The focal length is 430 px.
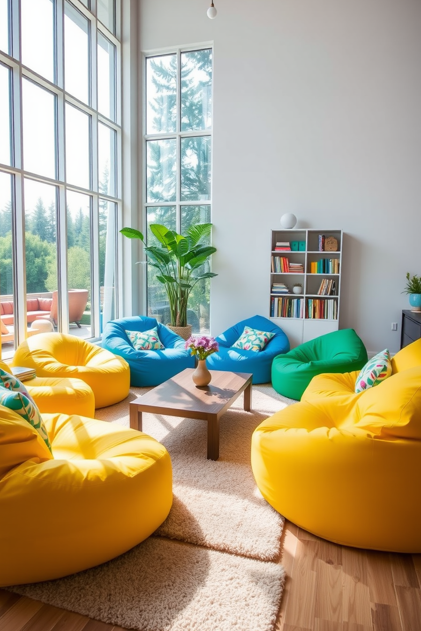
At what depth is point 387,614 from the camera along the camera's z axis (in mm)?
1775

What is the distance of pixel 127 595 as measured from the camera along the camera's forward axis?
1.84 m

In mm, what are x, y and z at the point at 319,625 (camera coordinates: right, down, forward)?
(429, 1218, 1725)

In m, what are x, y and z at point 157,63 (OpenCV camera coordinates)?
(-0.81, -3.88, 6.57)

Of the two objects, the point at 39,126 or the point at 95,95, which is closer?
the point at 39,126

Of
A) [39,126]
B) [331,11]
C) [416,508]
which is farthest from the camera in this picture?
[331,11]

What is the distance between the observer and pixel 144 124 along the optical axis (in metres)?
6.66

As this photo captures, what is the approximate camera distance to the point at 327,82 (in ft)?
18.7

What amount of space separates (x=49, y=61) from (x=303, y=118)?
3.25 m

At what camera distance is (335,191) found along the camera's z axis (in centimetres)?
580

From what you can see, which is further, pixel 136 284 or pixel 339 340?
pixel 136 284

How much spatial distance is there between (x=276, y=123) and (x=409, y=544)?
5.38m

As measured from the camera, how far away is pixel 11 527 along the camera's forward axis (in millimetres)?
1784

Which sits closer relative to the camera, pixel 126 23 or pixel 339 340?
pixel 339 340

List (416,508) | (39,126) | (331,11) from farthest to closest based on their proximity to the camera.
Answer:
(331,11) > (39,126) > (416,508)

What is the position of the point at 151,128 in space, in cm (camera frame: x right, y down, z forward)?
(-93, -293, 669)

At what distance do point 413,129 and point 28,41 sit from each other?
4.63 meters

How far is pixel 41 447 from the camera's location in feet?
6.86

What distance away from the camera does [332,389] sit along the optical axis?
11.2 feet

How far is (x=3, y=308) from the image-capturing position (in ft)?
14.2

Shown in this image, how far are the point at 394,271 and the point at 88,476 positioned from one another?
494 cm

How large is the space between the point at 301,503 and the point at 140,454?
0.87 meters

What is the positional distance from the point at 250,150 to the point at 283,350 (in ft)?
9.61
